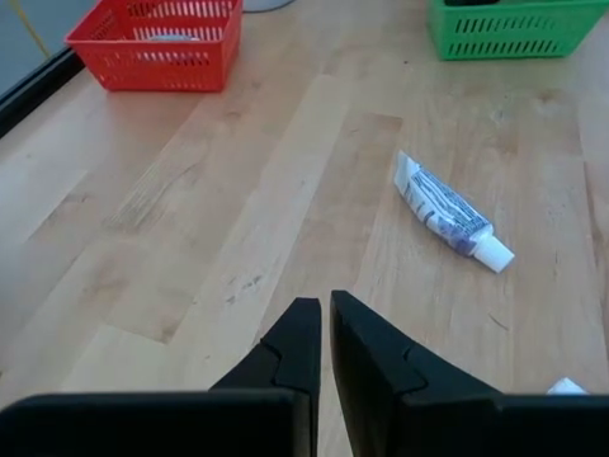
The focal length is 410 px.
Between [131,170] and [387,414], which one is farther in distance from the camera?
[131,170]

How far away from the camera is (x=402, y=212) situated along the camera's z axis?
11.60 inches

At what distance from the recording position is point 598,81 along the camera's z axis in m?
0.388

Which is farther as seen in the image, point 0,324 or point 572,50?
point 572,50

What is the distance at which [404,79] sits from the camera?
0.402 meters

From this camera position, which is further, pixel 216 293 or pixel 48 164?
pixel 48 164

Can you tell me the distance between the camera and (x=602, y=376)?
22.0 centimetres

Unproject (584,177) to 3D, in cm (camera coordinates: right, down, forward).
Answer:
(20.6, -3.8, 31.2)

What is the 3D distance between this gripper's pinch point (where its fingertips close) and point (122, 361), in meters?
0.171

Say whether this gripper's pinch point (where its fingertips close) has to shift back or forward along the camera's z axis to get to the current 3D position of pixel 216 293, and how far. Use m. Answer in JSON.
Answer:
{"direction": "forward", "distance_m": 0.146}

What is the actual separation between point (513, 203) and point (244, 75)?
0.277 metres

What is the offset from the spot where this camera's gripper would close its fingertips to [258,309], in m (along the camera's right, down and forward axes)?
(-0.033, 0.029, 0.139)

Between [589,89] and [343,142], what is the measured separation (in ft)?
0.766

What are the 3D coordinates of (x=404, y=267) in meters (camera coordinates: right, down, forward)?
(0.063, 0.025, 0.266)

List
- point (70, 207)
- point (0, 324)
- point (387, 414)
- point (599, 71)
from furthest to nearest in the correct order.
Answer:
point (599, 71) > point (70, 207) > point (0, 324) > point (387, 414)

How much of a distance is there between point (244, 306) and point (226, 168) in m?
0.128

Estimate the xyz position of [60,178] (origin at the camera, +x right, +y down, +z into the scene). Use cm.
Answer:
(-20.2, -4.1, 32.7)

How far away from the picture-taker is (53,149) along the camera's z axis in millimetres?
352

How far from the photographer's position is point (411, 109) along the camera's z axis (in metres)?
0.371

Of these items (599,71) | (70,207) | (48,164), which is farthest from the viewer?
(599,71)

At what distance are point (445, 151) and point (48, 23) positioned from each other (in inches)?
113.70

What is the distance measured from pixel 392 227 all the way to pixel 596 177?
6.35 inches

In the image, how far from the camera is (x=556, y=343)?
0.761 feet

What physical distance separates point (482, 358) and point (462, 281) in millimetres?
49

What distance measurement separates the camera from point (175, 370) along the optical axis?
0.739 feet

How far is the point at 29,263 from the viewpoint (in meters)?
0.274

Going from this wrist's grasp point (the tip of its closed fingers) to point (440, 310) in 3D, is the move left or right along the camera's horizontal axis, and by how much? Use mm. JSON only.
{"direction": "right", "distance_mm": 76}
